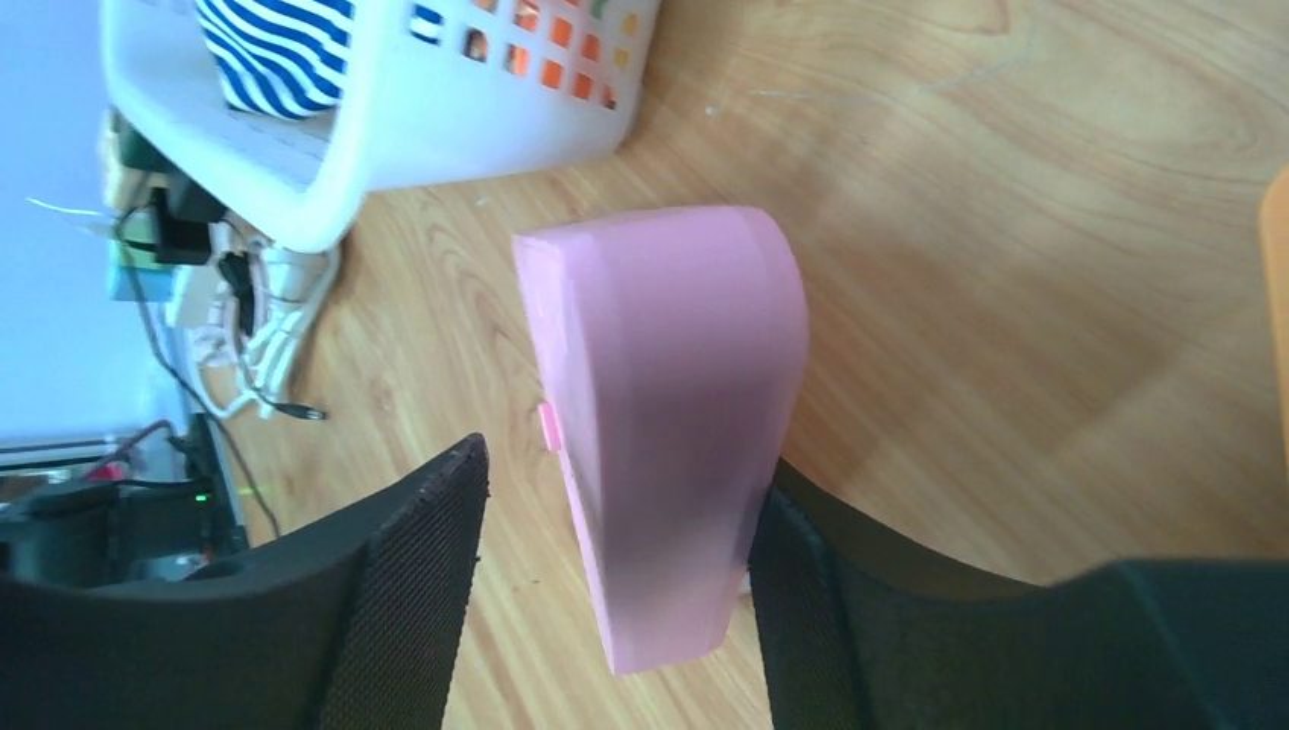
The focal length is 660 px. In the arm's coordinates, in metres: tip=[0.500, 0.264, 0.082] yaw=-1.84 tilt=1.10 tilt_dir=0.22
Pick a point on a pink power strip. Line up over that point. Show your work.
Pink power strip: at (665, 297)
Spot straight below the gripper: (747, 434)
Gap right in the image: about 0.048 m, ignoring height (the point only appears left of the landing spot because of the viewpoint)
Gap up in the image: about 0.026 m
Image right, in the arm's axes = (cos(yaw), sin(yaw)) = (cos(-1.84), sin(-1.84)) = (-0.266, -0.964)
Image up, in the arm's axes = (-sin(yaw), cos(yaw)) = (0.964, -0.266)
Move = gap right * image right + gap up * image up = 0.048 * (-0.266, -0.964) + 0.026 * (0.964, -0.266) = (0.012, -0.053) m
Goal = tip + move = (0.500, 0.264) + (0.012, -0.053) = (0.512, 0.211) m
Length of the move = sqrt(0.012^2 + (-0.053)^2) = 0.054 m
Lined up before moving (within 0.02 m)? 0.054 >= 0.02, so no
